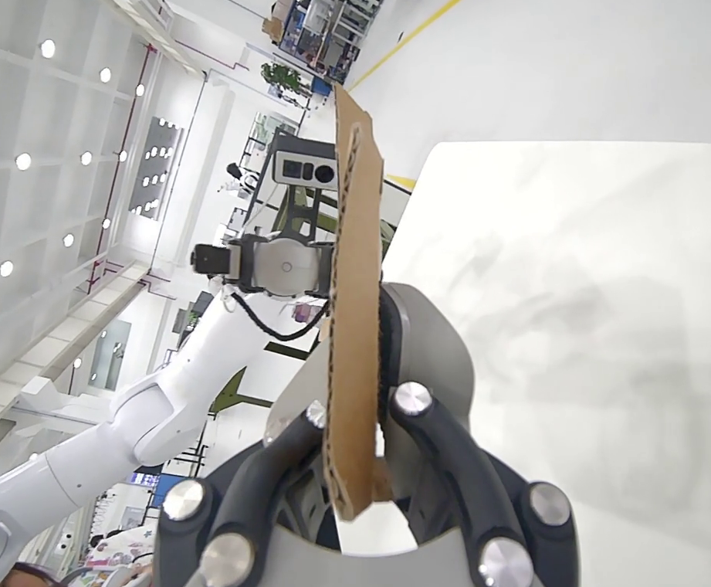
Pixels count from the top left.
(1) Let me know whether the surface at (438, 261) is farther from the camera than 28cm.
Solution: yes
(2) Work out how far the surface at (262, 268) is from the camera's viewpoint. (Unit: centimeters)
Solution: Somewhere near 31.3cm.
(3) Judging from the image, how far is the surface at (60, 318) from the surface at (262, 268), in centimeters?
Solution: Around 665.4cm.
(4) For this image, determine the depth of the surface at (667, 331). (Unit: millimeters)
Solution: 204mm, roughly.
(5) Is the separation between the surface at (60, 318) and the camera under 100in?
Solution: no
